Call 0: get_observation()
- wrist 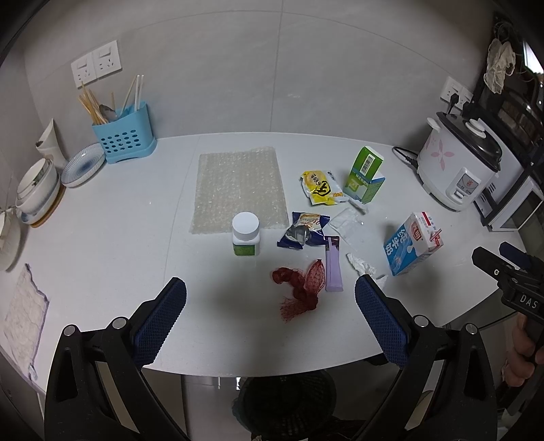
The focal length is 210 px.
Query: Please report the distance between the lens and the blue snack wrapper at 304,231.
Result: Approx. 318 mm.
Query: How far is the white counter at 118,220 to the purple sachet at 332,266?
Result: Approx. 416 mm.
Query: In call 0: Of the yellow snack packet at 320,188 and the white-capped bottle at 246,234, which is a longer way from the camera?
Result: The yellow snack packet.
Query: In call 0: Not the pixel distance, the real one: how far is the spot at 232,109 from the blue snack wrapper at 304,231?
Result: Approx. 369 mm.
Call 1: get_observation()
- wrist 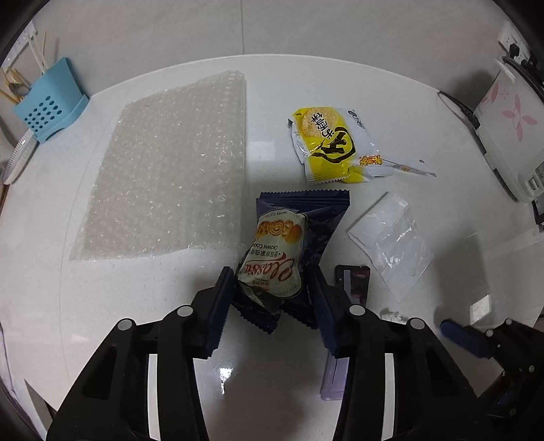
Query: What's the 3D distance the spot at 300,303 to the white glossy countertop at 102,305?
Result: Approx. 165 mm.
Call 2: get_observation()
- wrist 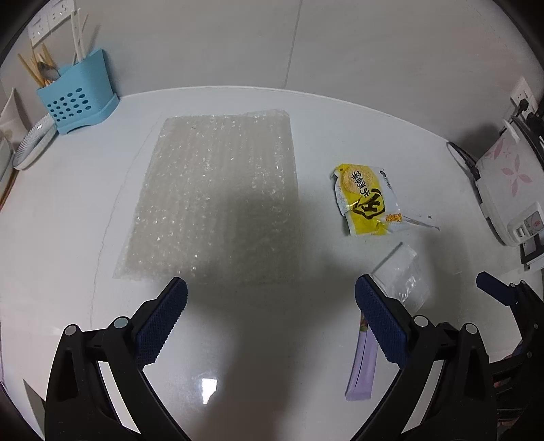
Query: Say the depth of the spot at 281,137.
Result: Approx. 255 mm.
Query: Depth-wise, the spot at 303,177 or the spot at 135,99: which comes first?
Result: The spot at 303,177.
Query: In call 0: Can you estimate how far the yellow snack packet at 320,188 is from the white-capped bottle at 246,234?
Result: Approx. 192 mm.
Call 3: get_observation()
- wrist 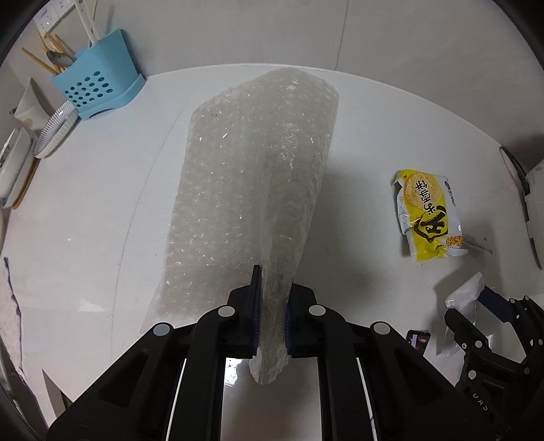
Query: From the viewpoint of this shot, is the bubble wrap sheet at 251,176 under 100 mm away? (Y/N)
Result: N.
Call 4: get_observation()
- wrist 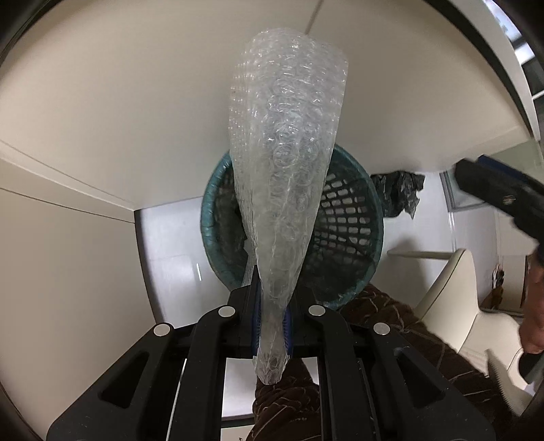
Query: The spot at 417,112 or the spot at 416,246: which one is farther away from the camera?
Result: The spot at 416,246.
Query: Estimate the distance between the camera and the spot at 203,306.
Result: Approx. 739 mm.
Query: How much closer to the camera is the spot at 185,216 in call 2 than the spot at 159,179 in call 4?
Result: 229 mm.
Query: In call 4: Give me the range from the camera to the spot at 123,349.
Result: Approx. 375 mm.
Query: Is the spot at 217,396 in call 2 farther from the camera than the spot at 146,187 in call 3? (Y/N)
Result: N.
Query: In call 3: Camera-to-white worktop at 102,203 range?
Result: Approx. 184 mm.
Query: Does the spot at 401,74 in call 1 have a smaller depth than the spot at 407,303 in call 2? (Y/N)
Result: N.
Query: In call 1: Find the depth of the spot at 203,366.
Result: Approx. 117 mm.
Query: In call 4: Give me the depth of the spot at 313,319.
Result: Approx. 70 mm.
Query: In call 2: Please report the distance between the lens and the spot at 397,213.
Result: Approx. 202 mm.
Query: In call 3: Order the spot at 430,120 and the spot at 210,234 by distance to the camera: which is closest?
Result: The spot at 210,234.
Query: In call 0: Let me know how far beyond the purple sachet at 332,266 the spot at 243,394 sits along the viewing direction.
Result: Approx. 100 mm.
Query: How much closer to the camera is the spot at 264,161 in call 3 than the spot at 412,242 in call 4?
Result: 765 mm.
